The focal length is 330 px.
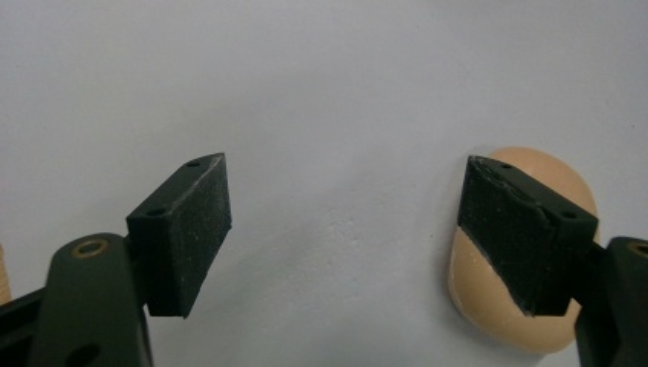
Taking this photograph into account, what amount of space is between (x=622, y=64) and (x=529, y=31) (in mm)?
66

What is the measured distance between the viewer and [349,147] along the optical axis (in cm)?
17.1

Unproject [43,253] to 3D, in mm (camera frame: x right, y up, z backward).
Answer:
(-111, -27, -130)

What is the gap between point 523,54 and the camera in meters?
0.219

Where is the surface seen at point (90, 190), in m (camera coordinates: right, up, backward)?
(-0.101, -0.003, -0.143)

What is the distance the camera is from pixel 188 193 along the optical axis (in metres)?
0.079

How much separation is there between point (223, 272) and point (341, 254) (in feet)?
0.164

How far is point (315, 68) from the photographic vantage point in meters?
0.191

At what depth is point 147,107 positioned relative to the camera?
6.50 inches

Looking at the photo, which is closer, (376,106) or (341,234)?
(341,234)

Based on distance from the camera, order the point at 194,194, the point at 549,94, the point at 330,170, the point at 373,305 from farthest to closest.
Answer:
the point at 549,94
the point at 330,170
the point at 373,305
the point at 194,194

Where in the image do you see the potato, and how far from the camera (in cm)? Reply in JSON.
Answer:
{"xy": [489, 295], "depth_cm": 12.7}

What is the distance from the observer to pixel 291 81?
0.185 metres

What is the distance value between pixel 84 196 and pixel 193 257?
0.308 feet

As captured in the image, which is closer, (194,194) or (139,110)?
(194,194)

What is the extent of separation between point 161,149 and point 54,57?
8.1 cm

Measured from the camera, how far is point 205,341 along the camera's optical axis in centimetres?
12.4

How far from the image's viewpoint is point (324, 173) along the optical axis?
0.162 m
